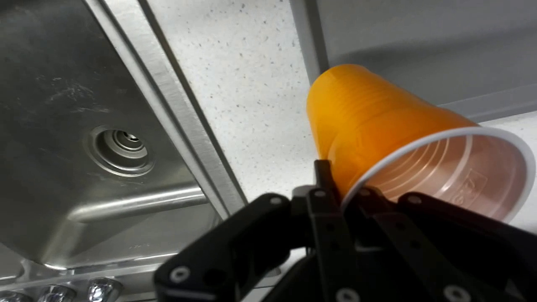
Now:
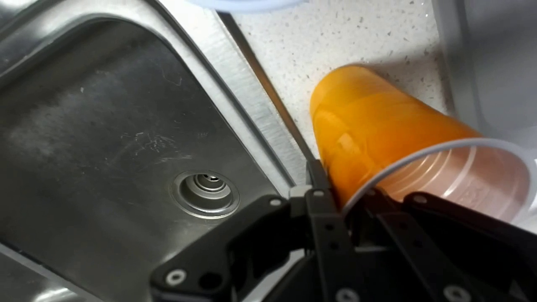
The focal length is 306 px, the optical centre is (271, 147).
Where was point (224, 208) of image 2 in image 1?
[139, 167]
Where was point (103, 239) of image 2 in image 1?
[6, 181]
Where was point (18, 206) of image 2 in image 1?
out of view
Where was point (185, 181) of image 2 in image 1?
[103, 135]
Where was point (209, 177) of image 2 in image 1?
[128, 136]
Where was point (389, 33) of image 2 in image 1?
[264, 21]
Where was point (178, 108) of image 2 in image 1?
[99, 60]
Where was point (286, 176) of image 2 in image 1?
[181, 132]
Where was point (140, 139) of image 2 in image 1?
[58, 84]
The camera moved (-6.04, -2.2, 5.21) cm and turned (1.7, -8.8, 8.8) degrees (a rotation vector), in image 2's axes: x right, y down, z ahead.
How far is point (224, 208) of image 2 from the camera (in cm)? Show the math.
Same point in image 1: (139, 167)
Lens distortion: small
With the camera's turn undone = (139, 167) rotated by (-1.7, 8.8, -8.8) degrees = (196, 190)
Shift in x = 196 - 224 = -28 px
Pixels from centre = 196 - 271 = -75 px
Depth = (focal length * move right - pixels from centre * move ahead) / shift = (306 * (-6.04) - (-75) * 5.21) / (-28) = (-1848.24 - (-390.75)) / (-28) = -1457.49 / (-28) = 52.1 cm
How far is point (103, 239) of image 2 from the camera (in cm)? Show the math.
Same point in image 1: (6, 181)
Lens distortion: small
With the camera's turn undone = (6, 181) rotated by (-1.7, 8.8, -8.8) degrees = (86, 219)
Shift in y = 219 - 239 = -20 px
Pixels from centre = 219 - 147 = 72 px
Depth = (focal length * move down - pixels from centre * move ahead) / shift = (306 * (-2.2) - 72 * 5.21) / (-20) = (-673.2 - 375.12) / (-20) = -1048.32 / (-20) = 52.4 cm
